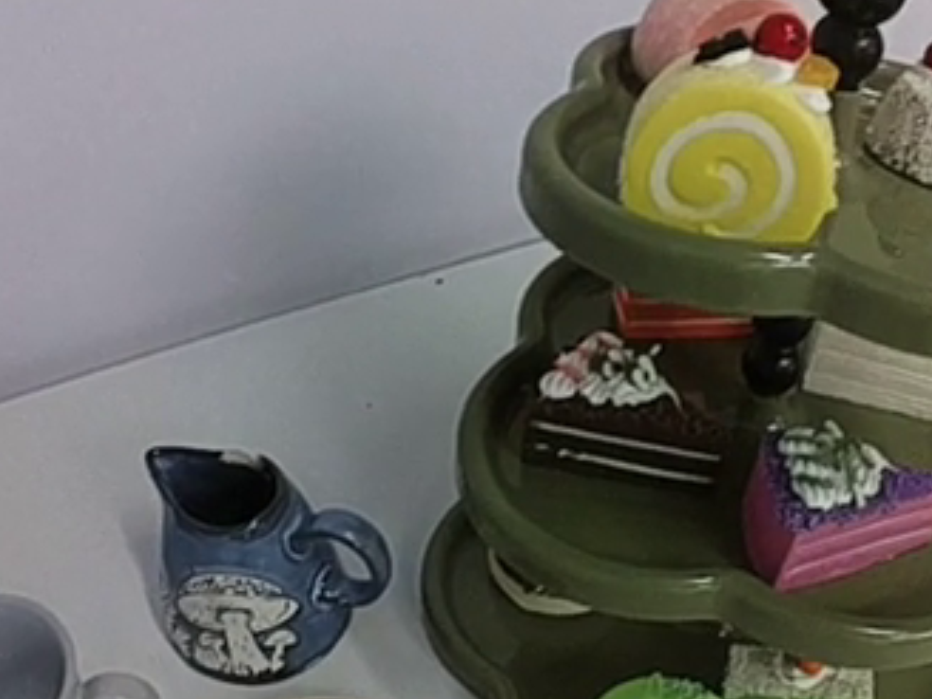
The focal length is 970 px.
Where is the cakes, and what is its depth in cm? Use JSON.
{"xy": [728, 152], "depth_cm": 24.7}
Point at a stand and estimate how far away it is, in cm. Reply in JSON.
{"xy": [799, 285], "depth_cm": 24.1}
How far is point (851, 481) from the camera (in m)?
0.304
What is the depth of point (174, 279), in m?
0.625
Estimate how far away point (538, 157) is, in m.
0.269
